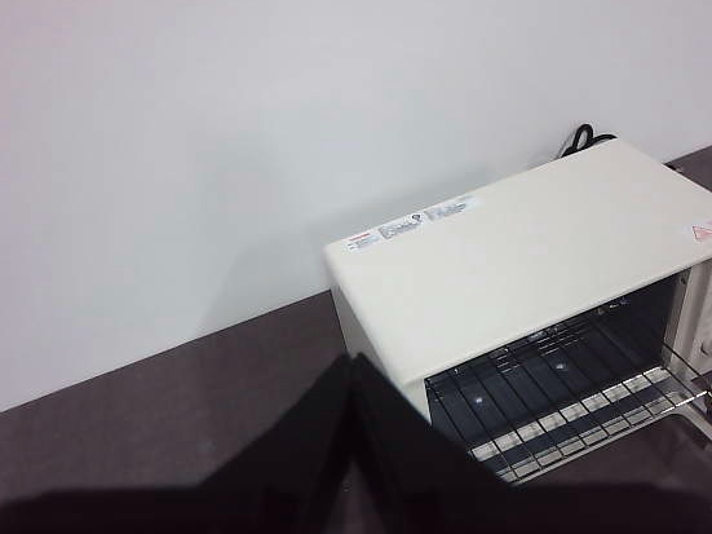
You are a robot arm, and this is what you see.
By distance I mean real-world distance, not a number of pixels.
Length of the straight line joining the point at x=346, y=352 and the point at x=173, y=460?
About 246 millimeters.
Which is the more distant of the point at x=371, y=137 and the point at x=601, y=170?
The point at x=371, y=137.
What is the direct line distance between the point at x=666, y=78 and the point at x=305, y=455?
About 957 millimeters.
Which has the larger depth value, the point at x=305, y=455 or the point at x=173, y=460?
The point at x=173, y=460.
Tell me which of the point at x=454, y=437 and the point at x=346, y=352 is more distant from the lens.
The point at x=346, y=352.
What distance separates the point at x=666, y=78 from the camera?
About 866 millimeters.
